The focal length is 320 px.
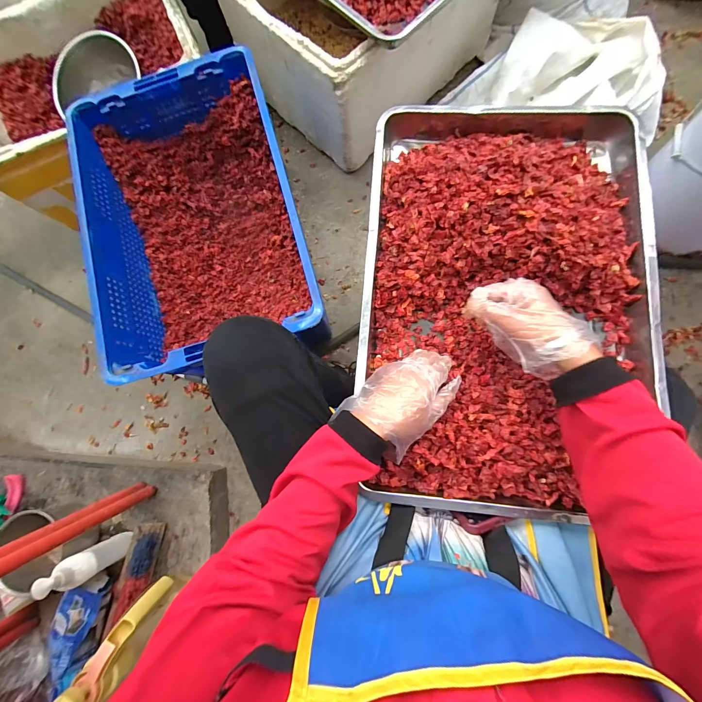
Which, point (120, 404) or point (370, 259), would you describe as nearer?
point (370, 259)

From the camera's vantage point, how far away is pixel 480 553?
35.4 cm

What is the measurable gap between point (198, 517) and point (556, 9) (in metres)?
1.640

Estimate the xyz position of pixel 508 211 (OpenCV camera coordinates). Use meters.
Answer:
(0.207, -0.184, 0.420)

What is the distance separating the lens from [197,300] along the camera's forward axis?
84.1cm

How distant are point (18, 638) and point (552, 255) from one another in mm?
1234

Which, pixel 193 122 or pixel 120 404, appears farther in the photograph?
pixel 120 404

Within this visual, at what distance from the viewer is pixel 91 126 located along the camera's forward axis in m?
0.732

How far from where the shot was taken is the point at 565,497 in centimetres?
39.8

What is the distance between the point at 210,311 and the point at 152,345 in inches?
6.77

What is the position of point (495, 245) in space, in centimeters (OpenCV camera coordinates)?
(19.3, -14.1, 42.5)

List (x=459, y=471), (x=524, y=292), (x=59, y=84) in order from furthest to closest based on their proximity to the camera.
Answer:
1. (x=59, y=84)
2. (x=459, y=471)
3. (x=524, y=292)

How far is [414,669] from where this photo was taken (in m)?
0.166

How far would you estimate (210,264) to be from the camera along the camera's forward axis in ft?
2.912

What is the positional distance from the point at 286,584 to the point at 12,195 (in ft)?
3.843

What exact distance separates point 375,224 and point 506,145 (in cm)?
23.4

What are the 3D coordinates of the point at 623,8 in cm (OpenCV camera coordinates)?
(75.8, -95.1, 88.6)

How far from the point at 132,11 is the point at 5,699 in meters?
1.628

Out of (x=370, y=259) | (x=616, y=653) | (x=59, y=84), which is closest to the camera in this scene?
(x=616, y=653)

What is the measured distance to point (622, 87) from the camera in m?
0.779

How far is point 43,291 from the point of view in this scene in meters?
1.220

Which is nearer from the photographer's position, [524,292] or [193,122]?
[524,292]

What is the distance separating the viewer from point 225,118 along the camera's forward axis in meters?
0.777
